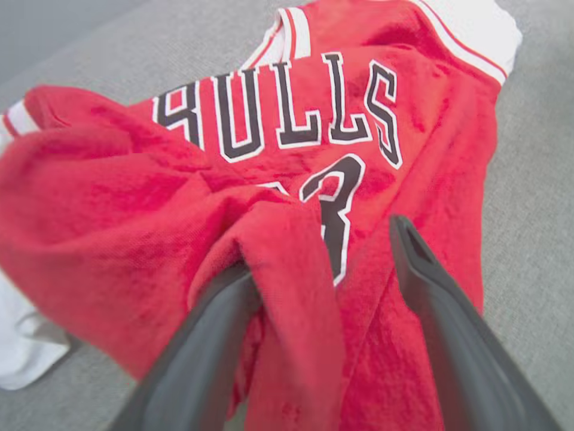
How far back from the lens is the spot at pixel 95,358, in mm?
~148mm

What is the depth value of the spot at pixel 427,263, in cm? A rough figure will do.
~8cm

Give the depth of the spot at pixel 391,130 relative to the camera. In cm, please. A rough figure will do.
~19cm

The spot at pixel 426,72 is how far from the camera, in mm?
~193mm

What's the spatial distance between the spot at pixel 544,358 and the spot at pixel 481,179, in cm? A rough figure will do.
~11cm

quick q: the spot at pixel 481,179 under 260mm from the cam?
yes

